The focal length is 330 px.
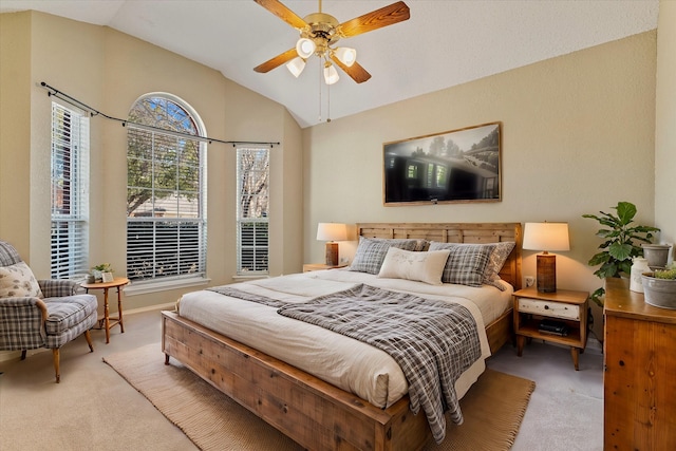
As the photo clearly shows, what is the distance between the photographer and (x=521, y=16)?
2904mm

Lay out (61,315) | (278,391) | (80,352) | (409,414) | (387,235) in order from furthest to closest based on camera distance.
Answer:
(387,235) > (80,352) > (61,315) > (278,391) > (409,414)

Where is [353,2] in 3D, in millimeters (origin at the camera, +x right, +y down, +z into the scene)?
(150, -2190, 3223)

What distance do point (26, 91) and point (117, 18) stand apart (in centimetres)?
142

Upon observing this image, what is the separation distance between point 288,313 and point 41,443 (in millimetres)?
1528

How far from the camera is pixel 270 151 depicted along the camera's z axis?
518 centimetres

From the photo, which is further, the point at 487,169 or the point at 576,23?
the point at 487,169

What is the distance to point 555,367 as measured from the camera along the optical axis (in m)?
2.75

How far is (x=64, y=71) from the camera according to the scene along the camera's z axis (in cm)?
342

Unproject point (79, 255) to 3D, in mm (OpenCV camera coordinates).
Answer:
(-2956, 338, 3754)

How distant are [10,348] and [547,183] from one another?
4765mm

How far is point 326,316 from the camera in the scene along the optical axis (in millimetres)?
2010

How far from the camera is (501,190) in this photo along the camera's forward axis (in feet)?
11.4

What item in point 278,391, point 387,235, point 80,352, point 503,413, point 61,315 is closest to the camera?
point 278,391

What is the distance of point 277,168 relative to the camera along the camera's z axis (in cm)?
518

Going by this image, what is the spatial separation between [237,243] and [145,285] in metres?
1.37

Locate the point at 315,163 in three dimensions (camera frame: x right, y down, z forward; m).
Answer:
(-0.37, -1.01, 5.29)

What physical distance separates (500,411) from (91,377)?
304 centimetres

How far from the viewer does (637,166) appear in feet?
9.09

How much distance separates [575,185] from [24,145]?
5087 mm

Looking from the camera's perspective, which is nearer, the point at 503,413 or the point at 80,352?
the point at 503,413

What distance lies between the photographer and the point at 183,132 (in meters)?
4.71

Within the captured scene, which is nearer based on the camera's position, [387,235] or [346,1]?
[346,1]
